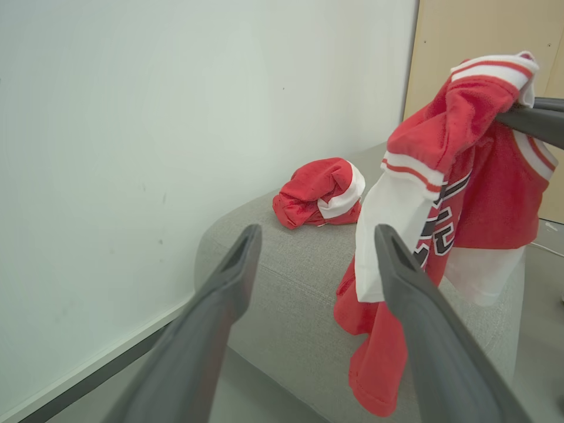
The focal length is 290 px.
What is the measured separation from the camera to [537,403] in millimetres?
510

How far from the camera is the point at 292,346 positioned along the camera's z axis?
1.424 feet

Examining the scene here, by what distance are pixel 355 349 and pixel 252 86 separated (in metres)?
0.65

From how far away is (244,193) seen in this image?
0.81 m

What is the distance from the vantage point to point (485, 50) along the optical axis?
115.0 centimetres

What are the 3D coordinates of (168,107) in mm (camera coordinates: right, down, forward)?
(-223, -207, 599)

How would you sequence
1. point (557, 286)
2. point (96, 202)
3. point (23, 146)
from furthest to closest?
point (557, 286), point (96, 202), point (23, 146)

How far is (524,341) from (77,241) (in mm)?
1064

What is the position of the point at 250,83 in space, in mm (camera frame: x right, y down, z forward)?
(-74, -317, 727)

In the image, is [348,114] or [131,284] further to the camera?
[348,114]

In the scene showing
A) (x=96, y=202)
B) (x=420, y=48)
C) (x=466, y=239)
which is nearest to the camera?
(x=466, y=239)

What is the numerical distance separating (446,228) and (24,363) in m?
0.71

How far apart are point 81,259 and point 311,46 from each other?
789mm

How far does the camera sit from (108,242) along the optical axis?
22.89 inches

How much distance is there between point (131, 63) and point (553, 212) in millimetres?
1770

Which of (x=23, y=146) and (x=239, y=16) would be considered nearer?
(x=23, y=146)

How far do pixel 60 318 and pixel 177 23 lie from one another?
59.3cm

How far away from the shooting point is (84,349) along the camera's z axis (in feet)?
1.94

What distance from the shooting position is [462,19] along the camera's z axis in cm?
119.0

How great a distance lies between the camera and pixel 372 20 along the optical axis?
105.4 centimetres

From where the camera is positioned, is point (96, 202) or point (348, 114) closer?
point (96, 202)

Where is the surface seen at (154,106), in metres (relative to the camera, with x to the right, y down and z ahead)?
(-0.241, -0.202, 0.580)

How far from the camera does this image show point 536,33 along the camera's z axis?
104.6 centimetres
